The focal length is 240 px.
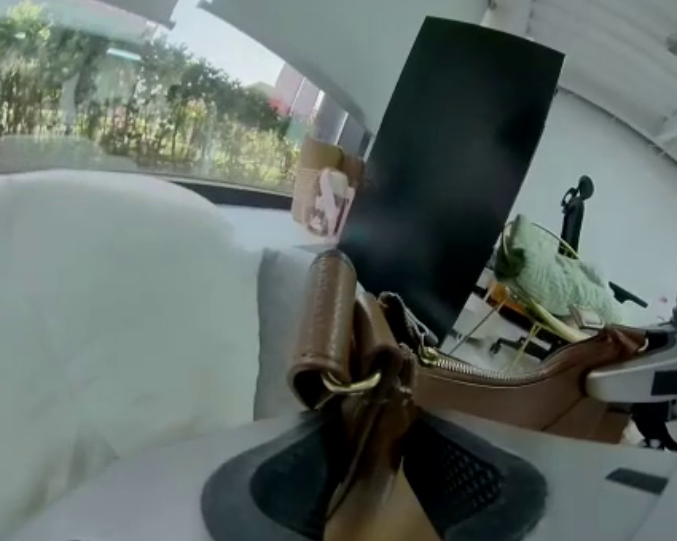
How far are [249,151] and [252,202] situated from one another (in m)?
0.173

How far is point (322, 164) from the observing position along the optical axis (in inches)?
25.91

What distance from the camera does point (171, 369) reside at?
18.5 centimetres

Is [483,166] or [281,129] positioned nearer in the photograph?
[483,166]

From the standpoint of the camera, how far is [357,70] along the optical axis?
67.8cm

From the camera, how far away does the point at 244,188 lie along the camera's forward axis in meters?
0.688

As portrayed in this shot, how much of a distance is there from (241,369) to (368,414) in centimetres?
21.4

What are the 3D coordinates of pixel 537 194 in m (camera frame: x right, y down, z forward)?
(2.083, -0.860, 2.020)

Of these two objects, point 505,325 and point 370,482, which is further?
point 505,325

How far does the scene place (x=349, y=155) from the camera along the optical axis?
2.370 feet

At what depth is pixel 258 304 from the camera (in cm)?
29.1

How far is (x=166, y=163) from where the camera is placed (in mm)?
538

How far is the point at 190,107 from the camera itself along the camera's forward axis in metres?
0.546

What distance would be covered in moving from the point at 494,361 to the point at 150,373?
1482 millimetres

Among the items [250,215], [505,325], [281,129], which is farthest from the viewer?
[505,325]

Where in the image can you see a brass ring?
(352, 387)

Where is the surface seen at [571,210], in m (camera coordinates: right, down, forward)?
(1.190, -0.343, 0.909)

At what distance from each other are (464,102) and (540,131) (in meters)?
0.175
